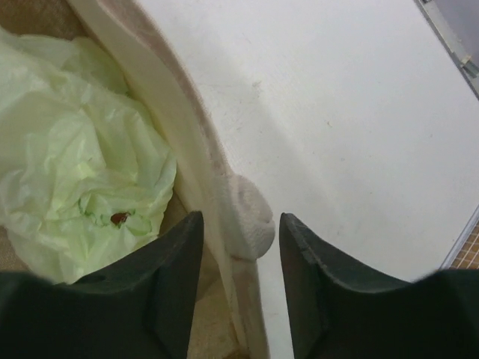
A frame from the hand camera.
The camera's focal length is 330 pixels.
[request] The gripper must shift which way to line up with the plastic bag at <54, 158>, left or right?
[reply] left
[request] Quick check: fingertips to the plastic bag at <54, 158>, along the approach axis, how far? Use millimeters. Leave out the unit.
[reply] 79
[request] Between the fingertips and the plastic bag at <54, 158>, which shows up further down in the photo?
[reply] the fingertips
